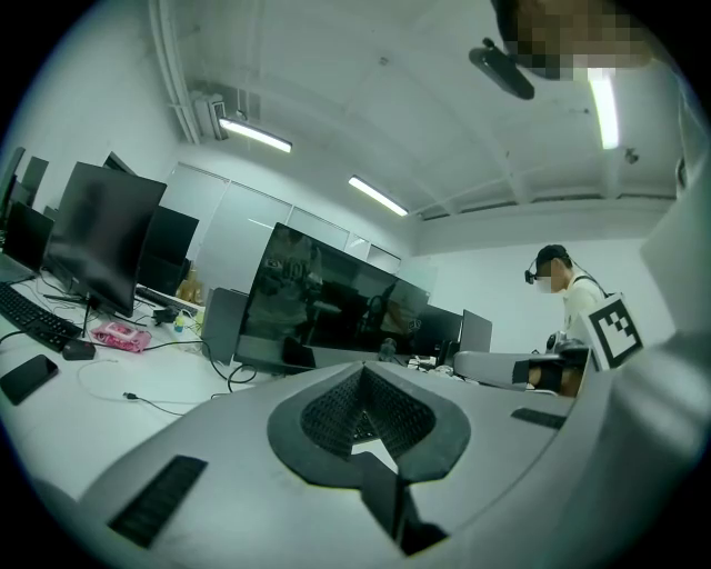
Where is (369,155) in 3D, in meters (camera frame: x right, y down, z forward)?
(0.191, -2.309, 2.609)

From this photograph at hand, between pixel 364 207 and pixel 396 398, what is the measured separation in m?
3.724

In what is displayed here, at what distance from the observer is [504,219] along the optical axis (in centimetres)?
236.0

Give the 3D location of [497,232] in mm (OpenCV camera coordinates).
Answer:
(2471, -887, 2439)

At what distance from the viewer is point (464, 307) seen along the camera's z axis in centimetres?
257.4

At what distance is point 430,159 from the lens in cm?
229.5

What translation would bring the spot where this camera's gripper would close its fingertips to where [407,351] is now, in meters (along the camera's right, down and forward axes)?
(0.185, 0.225, 0.519)

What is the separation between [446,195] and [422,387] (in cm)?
383.5

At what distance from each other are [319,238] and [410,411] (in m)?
3.157

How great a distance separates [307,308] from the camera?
423 mm

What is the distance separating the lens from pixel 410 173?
8.787 ft

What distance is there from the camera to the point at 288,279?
394mm

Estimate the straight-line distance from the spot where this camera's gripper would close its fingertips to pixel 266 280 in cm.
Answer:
34.9

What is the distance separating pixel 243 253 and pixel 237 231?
38.6 centimetres

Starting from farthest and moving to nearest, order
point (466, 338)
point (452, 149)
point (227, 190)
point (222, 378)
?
point (227, 190)
point (452, 149)
point (466, 338)
point (222, 378)

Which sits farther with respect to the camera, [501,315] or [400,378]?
[501,315]

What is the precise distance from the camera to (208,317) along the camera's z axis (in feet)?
1.349

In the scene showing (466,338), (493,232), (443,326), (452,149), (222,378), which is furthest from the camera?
(493,232)

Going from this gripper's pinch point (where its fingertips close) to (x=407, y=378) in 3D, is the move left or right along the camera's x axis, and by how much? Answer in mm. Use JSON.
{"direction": "right", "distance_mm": 18}

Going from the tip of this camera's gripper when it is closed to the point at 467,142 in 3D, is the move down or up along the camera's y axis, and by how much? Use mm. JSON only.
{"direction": "up", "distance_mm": 2056}

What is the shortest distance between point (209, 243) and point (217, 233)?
0.666ft

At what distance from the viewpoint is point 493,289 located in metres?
2.254

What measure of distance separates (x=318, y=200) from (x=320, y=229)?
0.563 metres

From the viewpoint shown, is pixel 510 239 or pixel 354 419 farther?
pixel 510 239

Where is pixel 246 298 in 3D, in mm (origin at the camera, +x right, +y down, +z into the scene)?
(-351, 50, 464)

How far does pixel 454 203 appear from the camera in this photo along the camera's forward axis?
125.64 inches

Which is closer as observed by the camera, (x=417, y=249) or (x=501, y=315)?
(x=501, y=315)
